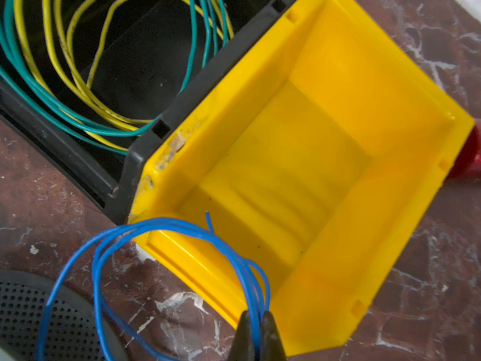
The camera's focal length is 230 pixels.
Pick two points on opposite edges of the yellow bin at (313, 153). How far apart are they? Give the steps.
Real size: about 12.2 cm
Opposite edges: (215, 87), (404, 245)
Size in the image = sqrt((404 - 215)^2 + (245 - 87)^2) = 246 px
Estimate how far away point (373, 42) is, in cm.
13.3
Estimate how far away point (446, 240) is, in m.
0.21
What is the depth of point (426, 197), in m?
0.12
